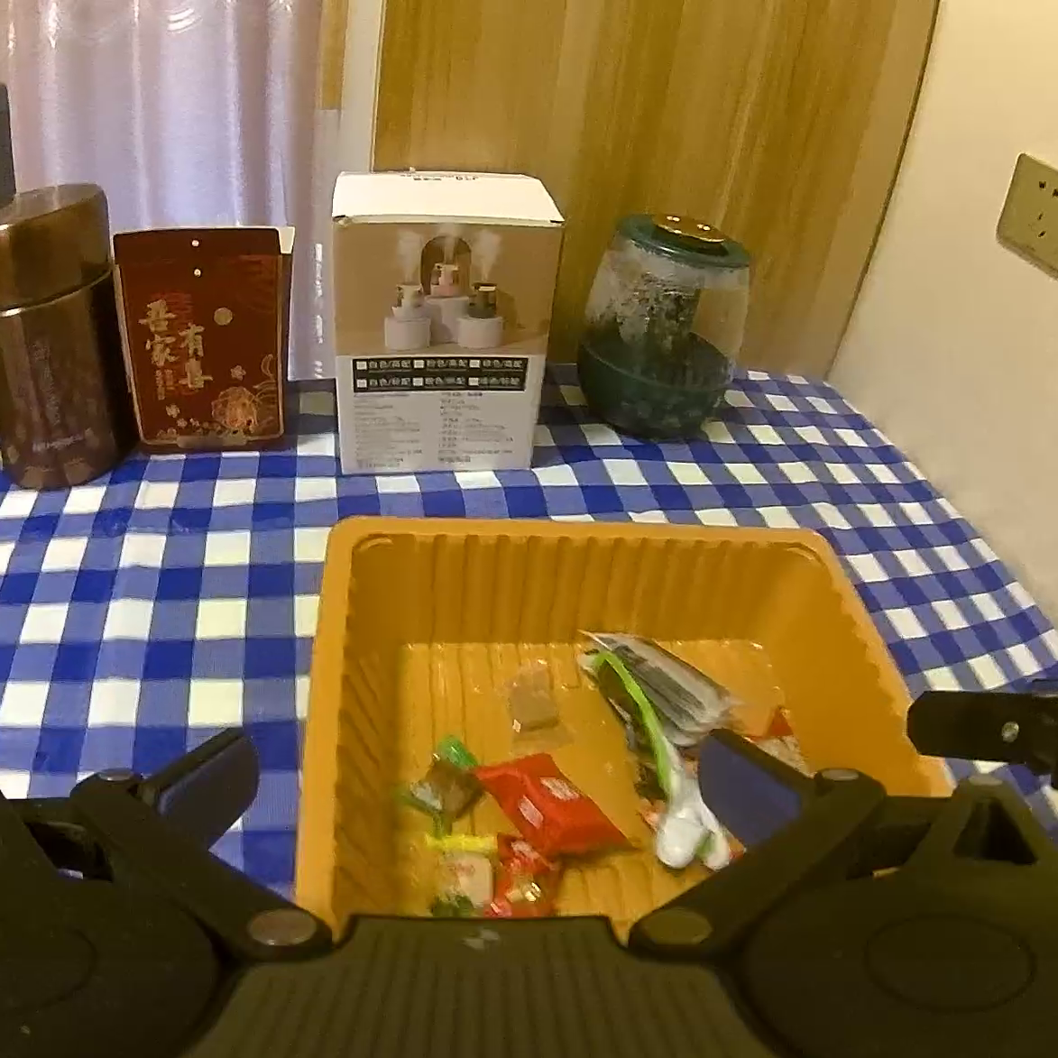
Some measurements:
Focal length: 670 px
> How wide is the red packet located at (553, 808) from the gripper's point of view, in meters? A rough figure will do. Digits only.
0.03
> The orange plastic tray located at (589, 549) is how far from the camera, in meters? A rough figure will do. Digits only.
0.34
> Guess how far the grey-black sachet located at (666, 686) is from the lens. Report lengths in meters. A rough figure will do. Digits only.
0.30
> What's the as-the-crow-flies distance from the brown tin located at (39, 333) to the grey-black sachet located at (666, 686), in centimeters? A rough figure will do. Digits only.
41
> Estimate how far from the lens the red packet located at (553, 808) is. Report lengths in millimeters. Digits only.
261
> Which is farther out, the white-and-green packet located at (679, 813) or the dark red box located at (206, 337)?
dark red box
